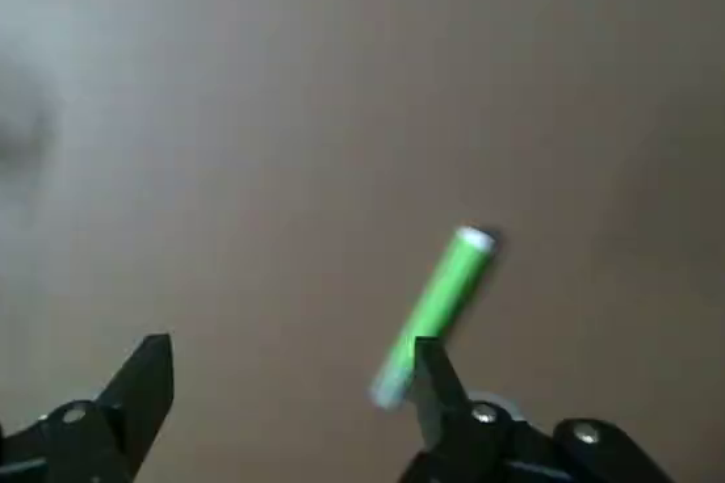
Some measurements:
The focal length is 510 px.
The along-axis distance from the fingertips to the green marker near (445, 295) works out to 14 cm.
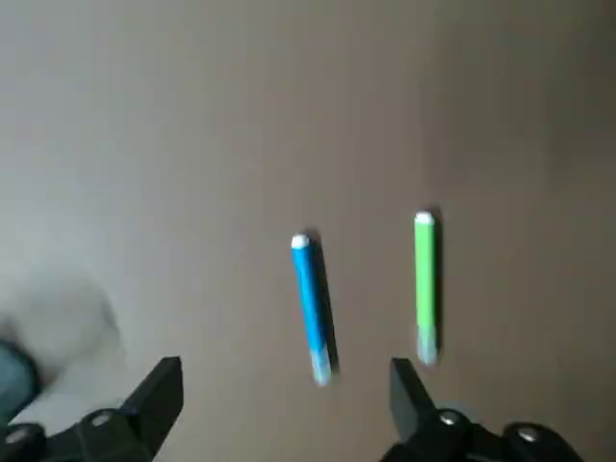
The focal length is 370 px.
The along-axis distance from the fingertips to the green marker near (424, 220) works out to 14 cm.
